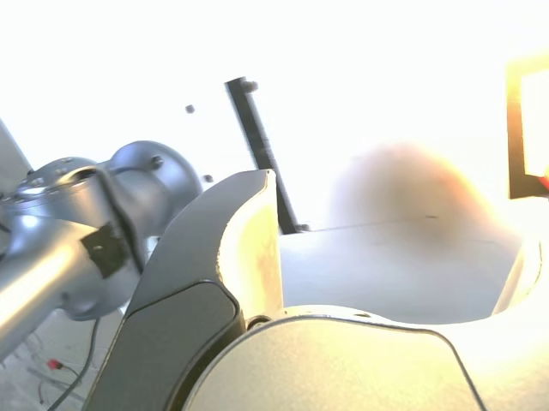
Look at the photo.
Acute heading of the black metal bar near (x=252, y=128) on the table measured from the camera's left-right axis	70 degrees
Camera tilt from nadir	32 degrees
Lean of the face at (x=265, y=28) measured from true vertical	90 degrees
